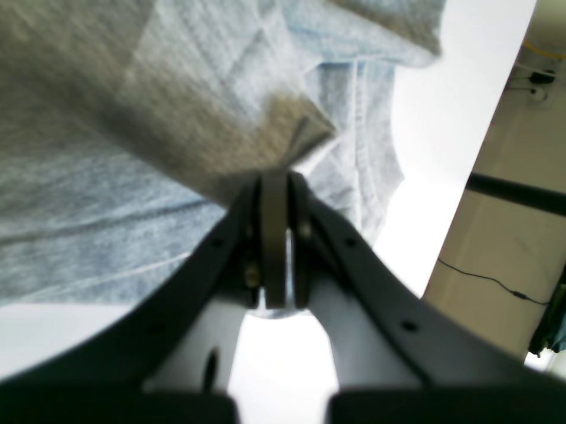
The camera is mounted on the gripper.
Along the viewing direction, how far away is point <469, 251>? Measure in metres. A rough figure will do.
1.29 metres
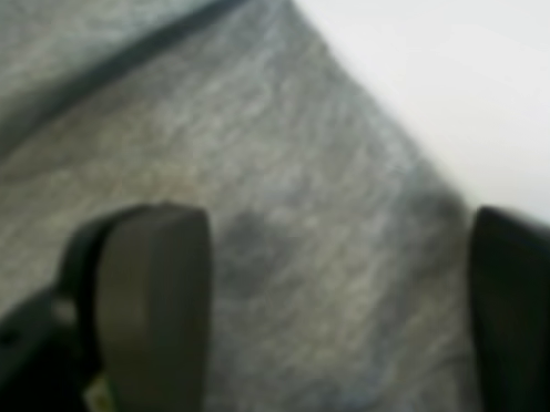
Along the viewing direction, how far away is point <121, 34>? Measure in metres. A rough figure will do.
0.14 metres
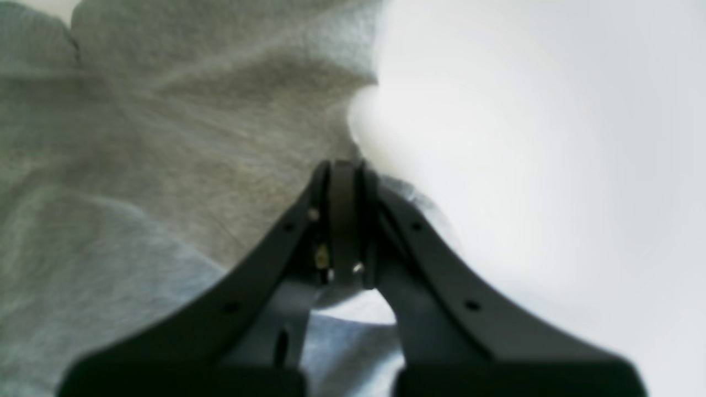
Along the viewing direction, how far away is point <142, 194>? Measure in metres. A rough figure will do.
0.16 metres
